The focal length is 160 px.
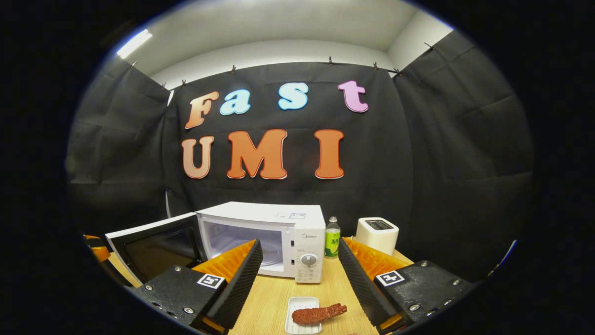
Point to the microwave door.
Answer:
[153, 248]

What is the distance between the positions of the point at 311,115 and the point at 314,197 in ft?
1.73

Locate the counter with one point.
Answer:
[276, 300]

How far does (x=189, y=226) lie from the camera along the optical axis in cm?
36.0

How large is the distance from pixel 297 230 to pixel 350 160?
1.967ft

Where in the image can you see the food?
[318, 314]

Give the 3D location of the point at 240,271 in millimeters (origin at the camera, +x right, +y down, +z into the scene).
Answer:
(-41, 84, 85)

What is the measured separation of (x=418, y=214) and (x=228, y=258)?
101.9 centimetres

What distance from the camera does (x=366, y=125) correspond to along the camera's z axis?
846 millimetres

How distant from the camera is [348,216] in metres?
0.80

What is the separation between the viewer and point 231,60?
1.00 metres

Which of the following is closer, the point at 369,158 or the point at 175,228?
the point at 175,228

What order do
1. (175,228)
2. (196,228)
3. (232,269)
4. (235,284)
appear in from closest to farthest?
(235,284), (232,269), (175,228), (196,228)

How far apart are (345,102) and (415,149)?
564 mm

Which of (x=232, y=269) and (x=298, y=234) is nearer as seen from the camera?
(x=232, y=269)

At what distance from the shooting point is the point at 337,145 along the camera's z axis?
0.84 meters

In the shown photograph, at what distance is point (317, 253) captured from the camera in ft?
1.14

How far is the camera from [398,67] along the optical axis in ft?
2.96

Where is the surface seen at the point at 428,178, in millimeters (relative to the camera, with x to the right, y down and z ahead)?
(759, 67, 678)

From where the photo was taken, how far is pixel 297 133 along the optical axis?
0.86m
